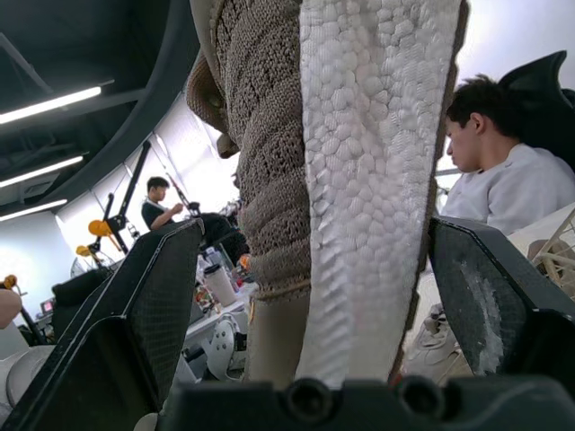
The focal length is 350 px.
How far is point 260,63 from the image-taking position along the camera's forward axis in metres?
0.10

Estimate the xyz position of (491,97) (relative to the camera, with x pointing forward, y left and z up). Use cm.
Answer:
(90.8, -53.1, 30.1)

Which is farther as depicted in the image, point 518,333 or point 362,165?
point 362,165

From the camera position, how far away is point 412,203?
89 mm

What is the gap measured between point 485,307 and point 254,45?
0.09 meters

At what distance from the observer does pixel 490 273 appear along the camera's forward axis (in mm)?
70

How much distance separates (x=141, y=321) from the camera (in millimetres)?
64

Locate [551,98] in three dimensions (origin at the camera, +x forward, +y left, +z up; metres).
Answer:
(0.873, -0.661, 0.287)

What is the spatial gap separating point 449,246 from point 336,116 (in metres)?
0.04

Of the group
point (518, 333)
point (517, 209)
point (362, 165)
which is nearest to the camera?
point (518, 333)

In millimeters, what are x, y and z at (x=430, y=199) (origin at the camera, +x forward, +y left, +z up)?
(90, -37, 3)

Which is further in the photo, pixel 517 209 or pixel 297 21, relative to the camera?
pixel 517 209

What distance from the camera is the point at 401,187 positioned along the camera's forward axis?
8.9cm

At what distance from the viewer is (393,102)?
8.8 centimetres

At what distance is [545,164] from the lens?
838mm

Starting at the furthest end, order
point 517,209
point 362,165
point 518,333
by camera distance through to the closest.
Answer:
point 517,209
point 362,165
point 518,333

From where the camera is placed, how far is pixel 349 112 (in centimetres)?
8.7

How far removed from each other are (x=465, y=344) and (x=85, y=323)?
7.8 cm

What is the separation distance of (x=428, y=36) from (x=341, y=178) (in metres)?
0.04

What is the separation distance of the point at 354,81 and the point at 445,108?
0.95 inches

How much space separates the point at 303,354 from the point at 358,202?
44mm

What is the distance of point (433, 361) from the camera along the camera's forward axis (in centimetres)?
43.3
